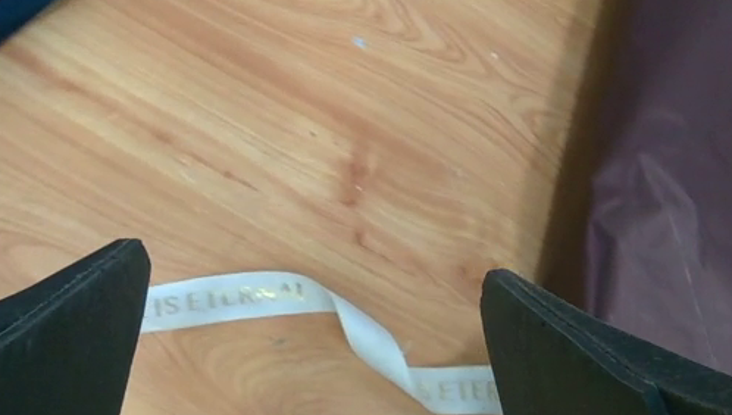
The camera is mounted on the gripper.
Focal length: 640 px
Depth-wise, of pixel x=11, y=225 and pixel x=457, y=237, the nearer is pixel x=11, y=225.
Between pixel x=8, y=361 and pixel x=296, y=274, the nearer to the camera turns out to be pixel x=8, y=361.
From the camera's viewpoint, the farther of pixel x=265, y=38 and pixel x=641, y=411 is pixel x=265, y=38.
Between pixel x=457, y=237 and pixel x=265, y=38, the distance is 0.150 m.
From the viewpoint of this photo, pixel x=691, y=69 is 0.335 m away.
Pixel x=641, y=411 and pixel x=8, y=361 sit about 0.083 m from each other.
